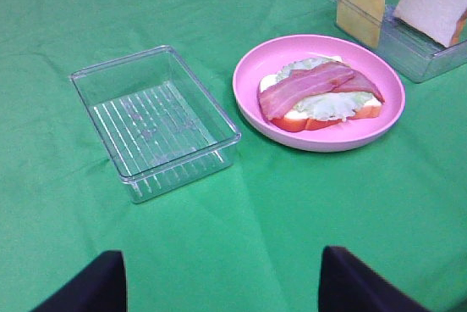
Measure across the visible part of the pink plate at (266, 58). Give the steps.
Physical span ≈ 20.8 cm
Edge pixels: (234, 93), (404, 93)
Apparent span = 404 − 234 = 170 px
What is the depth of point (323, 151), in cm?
47.7
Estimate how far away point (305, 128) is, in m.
0.50
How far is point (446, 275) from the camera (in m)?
0.39
